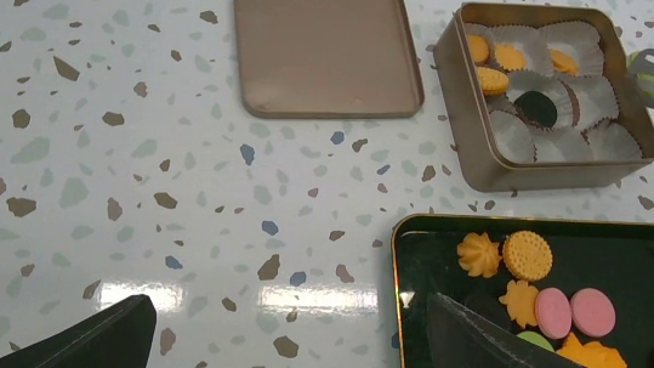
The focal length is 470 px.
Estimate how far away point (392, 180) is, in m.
0.452
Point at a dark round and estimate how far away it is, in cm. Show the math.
Location: (534, 106)
Endpoints: (522, 95), (552, 125)
Apparent span = √((552 - 522)² + (125 - 95)²) = 42 px
Actual span ≈ 4.5 cm
Distance from the camera = focal length × actual span / apparent span = 470 × 4.5 / 42 = 50.4 cm
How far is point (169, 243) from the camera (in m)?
0.393
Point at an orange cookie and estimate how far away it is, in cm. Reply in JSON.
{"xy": [527, 252], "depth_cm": 43.6}
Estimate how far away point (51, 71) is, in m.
0.424
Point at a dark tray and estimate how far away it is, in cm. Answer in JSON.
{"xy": [640, 264], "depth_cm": 47.1}
